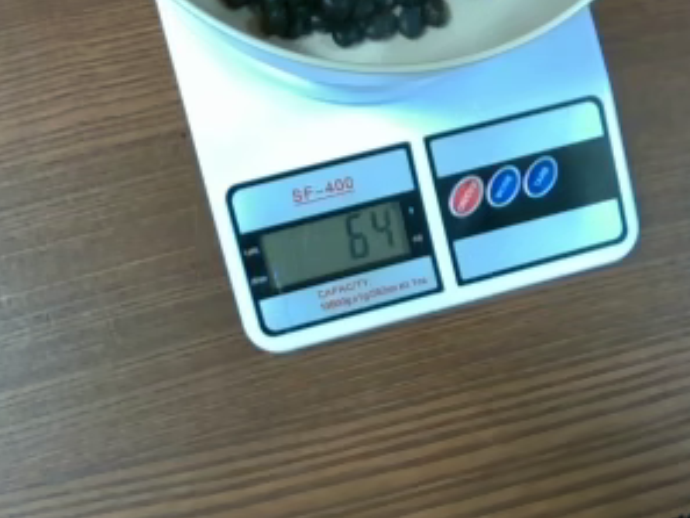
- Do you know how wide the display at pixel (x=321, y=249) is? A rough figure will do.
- I'd put it at 2 centimeters.
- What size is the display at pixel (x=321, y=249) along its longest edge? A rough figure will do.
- 5 centimeters.
